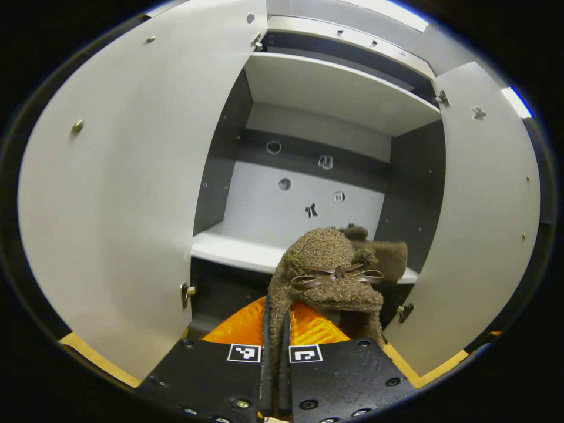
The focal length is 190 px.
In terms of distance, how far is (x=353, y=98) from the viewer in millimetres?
364

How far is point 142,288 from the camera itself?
156mm

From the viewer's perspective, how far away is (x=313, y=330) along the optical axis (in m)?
0.09

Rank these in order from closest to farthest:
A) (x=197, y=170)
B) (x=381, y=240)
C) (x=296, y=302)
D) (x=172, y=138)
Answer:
(x=296, y=302)
(x=172, y=138)
(x=197, y=170)
(x=381, y=240)

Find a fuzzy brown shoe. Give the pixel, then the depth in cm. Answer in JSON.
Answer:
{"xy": [327, 271], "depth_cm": 13.2}

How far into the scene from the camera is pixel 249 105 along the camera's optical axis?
468mm

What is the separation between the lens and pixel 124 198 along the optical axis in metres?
0.12

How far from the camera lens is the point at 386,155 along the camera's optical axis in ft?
1.78

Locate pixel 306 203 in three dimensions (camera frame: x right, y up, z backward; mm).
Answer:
(77, 28, -571)

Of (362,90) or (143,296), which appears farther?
(362,90)

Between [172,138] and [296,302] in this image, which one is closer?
[296,302]

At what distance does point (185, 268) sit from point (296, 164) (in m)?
0.43

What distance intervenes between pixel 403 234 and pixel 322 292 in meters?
0.43

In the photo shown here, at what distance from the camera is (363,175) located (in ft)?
1.83

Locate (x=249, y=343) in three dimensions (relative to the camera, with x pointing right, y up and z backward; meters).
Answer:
(-0.017, -0.077, -0.073)

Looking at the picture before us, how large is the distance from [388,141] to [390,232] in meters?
0.35

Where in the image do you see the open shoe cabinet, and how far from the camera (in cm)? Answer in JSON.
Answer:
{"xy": [343, 94], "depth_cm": 35.5}

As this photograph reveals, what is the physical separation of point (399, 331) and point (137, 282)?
1.687ft

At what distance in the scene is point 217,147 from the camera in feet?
1.13
